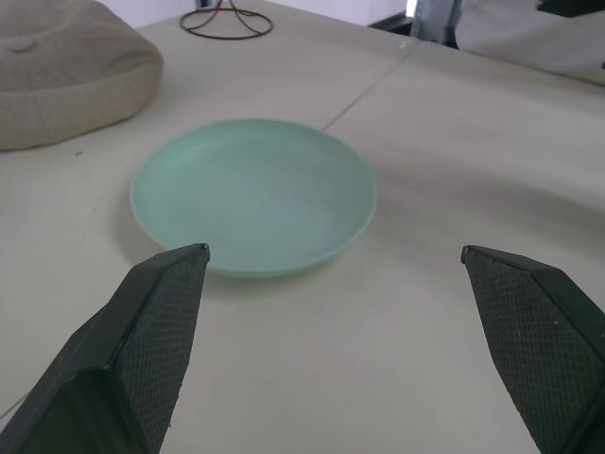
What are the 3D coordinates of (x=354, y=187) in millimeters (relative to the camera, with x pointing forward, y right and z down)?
(351, 47, -38)

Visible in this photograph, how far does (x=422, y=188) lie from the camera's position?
1.217ft

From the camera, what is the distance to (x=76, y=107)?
0.392m

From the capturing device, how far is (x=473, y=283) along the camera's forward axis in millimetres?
100

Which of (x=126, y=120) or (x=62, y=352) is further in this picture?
(x=126, y=120)

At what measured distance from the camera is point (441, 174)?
0.391 m

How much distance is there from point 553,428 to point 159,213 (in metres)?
0.304

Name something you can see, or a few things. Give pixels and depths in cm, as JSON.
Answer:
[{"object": "plate", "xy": [253, 194], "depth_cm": 34.8}]

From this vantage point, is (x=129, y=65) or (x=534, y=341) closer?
(x=534, y=341)

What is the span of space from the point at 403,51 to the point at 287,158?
412 millimetres

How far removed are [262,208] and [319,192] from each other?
0.057m

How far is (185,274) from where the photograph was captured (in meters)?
0.087

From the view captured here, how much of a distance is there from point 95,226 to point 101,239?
18mm

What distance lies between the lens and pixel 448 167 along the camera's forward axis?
403mm

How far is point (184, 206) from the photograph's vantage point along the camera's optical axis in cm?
32.9

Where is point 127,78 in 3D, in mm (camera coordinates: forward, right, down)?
(430, -204, -174)

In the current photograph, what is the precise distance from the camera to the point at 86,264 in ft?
0.933
